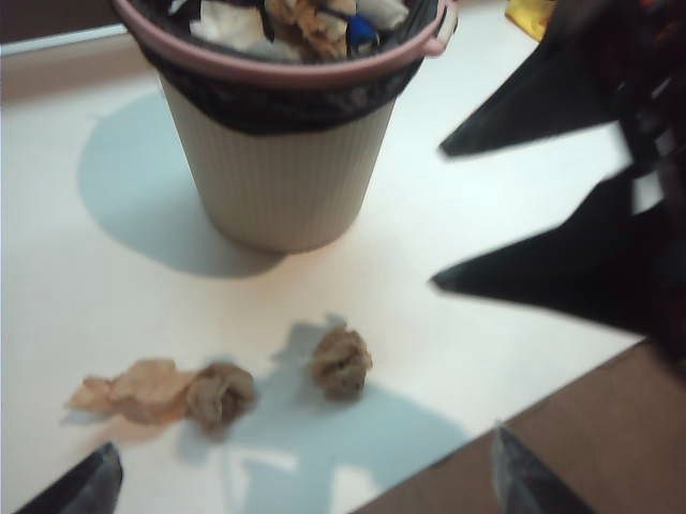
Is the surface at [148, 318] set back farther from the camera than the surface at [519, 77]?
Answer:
Yes.
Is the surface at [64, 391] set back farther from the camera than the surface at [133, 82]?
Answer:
No.
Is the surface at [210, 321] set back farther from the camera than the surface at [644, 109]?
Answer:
Yes.
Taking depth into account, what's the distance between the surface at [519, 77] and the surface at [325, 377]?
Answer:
31.3 cm.
